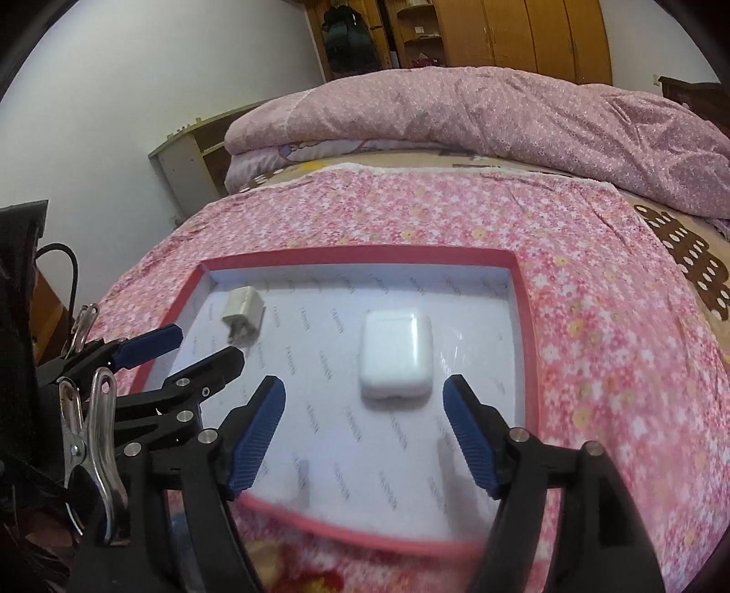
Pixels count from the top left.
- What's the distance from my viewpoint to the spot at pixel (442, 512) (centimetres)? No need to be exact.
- 11 centimeters.
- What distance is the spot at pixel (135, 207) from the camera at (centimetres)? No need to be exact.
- 104 centimeters.
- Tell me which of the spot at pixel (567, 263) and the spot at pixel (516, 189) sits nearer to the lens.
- The spot at pixel (567, 263).
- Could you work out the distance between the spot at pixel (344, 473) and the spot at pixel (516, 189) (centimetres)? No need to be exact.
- 38 centimeters.
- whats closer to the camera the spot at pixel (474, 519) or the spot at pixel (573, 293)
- The spot at pixel (474, 519).
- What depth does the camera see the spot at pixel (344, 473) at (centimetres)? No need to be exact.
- 14 centimeters.
